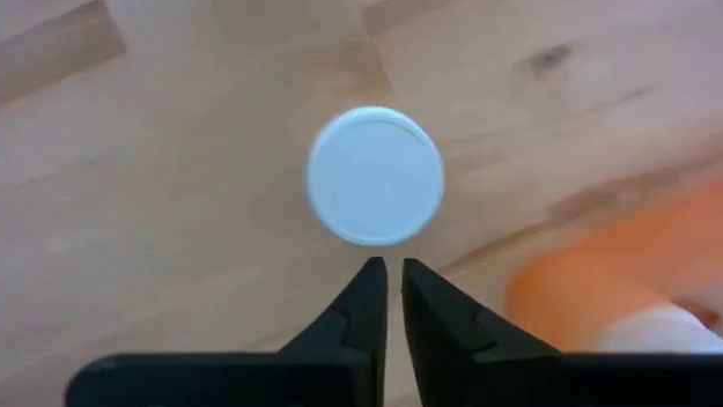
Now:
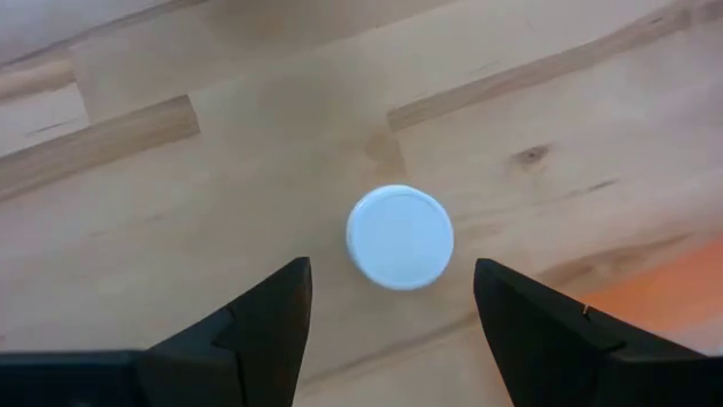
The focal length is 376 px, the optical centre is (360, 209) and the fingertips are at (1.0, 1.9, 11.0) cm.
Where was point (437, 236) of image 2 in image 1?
[420, 173]
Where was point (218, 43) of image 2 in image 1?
out of view
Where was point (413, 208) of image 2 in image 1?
[388, 138]
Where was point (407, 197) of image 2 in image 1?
[380, 123]
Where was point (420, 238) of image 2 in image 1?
[397, 178]
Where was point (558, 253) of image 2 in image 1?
[576, 180]
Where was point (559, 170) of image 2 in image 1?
[581, 78]
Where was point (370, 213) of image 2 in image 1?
[333, 148]
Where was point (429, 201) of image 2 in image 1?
[409, 128]
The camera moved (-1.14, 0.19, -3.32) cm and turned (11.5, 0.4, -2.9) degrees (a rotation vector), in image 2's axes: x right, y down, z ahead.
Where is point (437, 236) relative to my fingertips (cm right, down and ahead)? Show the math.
Match in image 1: (420, 173)
Lens distortion: small
With the camera's turn undone = (420, 173) rotated by (-11.5, -0.4, 2.9) degrees = (417, 252)
Parallax in x = 417 - 437 = -20 px
Pixels from centre = 417 - 360 = 57 px
Depth = (focal length × move right - pixels from centre × move ahead) / parallax = (376 × (-1.14) - 57 × (-3.32)) / (-20) = (-428.64 - (-189.24)) / (-20) = -239.4 / (-20) = 12.0 cm
Right of the camera = (x - centre x) × depth / focal length = (437 - 360) × 12.0 / 376 = 2.5 cm
Down from the camera = (y - centre y) × depth / focal length = (236 - 209) × 12.0 / 376 = 0.9 cm
From the fingertips = (right, down, depth) - fingertips = (2.5, 0.9, 12.0) - (1.0, 1.9, 11.0) = (1.5, -1.0, 1.0) cm
Between the fingers? maybe
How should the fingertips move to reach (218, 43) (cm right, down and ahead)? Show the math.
Match in image 1: out of view, so can't triangulate
Estimated depth ≈ 19.8 cm
Right of the camera = (x - centre x) × depth / focal length = (218 - 360) × 19.8 / 376 = -7.5 cm
Down from the camera = (y - centre y) × depth / focal length = (43 - 209) × 19.8 / 376 = -8.7 cm
From the fingertips = (right, down, depth) - fingertips = (-7.5, -8.7, 19.8) - (1.0, 1.9, 11.0) = (-8.5, -10.6, 8.8) cm
Between the fingers? no
